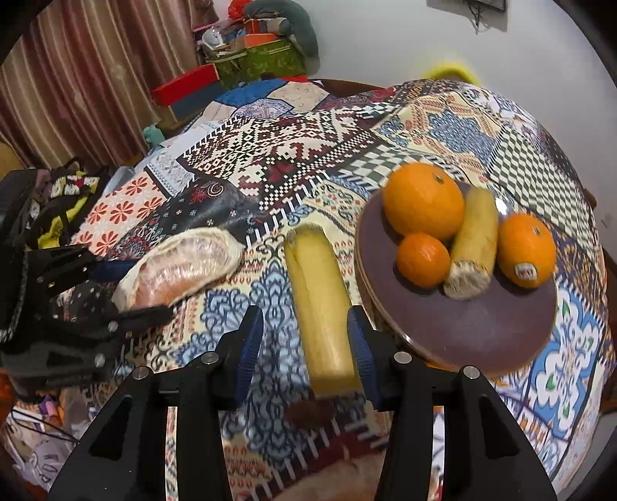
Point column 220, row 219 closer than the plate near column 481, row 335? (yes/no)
no
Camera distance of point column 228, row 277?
17.4 centimetres
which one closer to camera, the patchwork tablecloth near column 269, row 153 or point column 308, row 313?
point column 308, row 313
